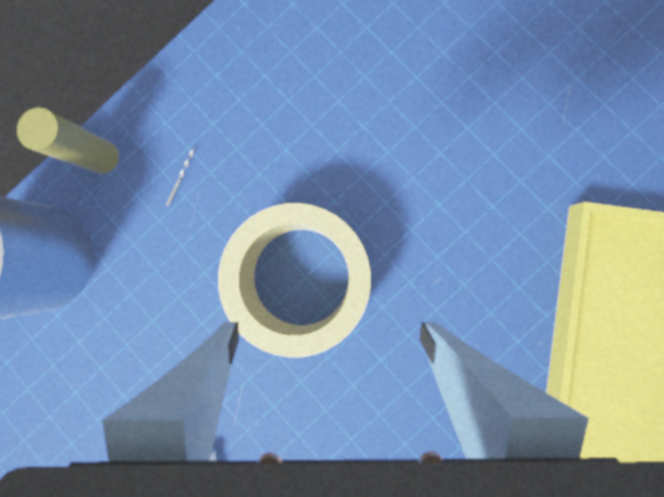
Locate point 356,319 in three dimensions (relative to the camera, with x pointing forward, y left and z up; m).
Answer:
(0.281, -0.015, -0.047)

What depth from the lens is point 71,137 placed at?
0.920 feet

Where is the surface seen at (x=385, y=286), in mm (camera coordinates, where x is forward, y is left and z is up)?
(329, -41, -29)

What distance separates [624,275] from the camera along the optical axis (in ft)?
1.051

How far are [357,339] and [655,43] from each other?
32.3 cm

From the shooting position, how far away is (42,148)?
0.872 feet

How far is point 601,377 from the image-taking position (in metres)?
0.318

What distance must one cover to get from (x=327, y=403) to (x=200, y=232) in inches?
6.66

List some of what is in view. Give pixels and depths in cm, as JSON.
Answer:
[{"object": "cylinder", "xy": [66, 141], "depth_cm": 27.6}]

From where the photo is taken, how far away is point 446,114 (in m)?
0.332

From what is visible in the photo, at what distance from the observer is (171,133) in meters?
0.339

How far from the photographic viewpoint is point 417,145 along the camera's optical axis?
0.332 metres

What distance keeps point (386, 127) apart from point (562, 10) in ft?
0.539

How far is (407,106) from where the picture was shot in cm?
33.3
